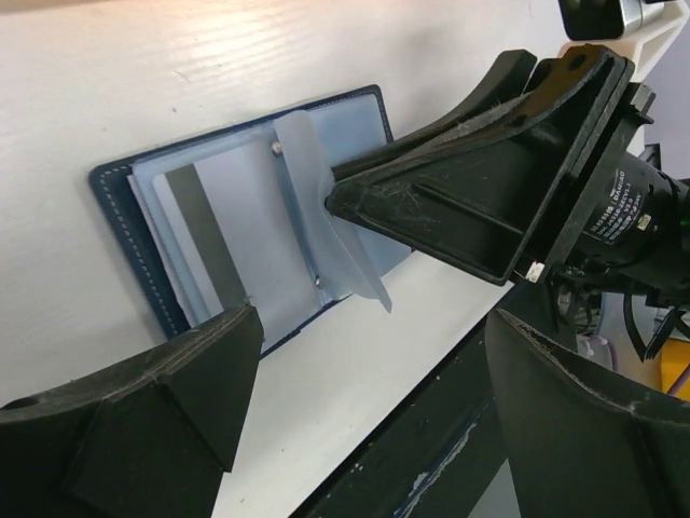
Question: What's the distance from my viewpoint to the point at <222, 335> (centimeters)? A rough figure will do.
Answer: around 12 centimeters

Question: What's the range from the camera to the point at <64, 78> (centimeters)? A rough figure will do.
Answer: around 17 centimeters

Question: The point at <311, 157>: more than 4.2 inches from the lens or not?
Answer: yes

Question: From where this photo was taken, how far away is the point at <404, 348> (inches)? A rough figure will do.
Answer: around 12 inches

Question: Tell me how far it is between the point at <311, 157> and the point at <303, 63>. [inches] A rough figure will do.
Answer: around 2 inches

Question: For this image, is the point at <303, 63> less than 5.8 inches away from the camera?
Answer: no

